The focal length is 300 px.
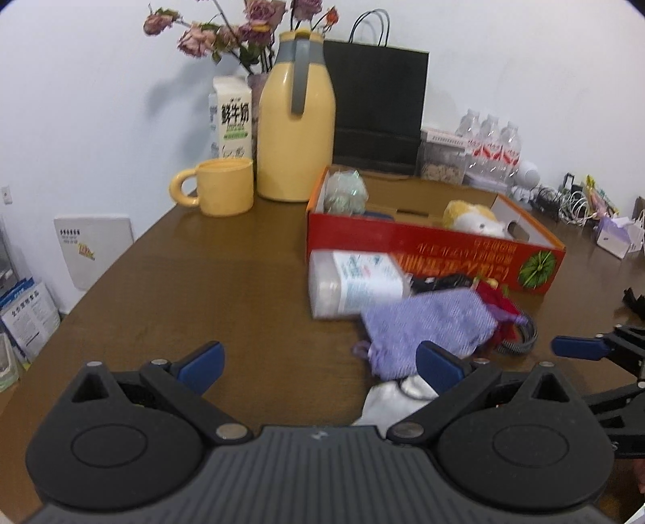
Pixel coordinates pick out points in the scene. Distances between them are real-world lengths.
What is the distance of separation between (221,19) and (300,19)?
290 millimetres

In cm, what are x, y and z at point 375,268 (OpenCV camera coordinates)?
(5.0, -0.1, 26.9)

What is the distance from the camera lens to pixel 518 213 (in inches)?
16.03

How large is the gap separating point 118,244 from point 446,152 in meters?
1.023

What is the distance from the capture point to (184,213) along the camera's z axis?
466 mm

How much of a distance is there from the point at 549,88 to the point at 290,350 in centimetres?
95.6

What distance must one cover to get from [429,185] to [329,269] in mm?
326

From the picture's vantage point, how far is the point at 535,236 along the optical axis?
354 millimetres

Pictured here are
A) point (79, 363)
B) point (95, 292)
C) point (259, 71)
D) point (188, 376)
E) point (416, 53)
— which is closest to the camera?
point (188, 376)

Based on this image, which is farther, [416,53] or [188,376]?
[416,53]

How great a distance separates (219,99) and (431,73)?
1.662 ft

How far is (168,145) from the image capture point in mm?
711

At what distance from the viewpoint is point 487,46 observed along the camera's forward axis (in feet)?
1.739

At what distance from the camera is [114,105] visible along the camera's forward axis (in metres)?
0.632

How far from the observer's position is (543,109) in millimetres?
595

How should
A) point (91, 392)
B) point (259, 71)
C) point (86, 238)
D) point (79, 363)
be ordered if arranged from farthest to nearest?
point (86, 238), point (259, 71), point (79, 363), point (91, 392)

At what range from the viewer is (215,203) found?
44.5 cm

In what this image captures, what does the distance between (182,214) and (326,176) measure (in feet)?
0.804

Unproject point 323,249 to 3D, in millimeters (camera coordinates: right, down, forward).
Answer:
(3, -21, 319)

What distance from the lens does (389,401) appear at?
7.40 inches

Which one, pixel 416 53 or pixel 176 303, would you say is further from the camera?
pixel 416 53

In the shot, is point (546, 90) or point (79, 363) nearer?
point (79, 363)

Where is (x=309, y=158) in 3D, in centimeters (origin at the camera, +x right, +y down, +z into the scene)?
(-1.8, -18.7, 48.6)
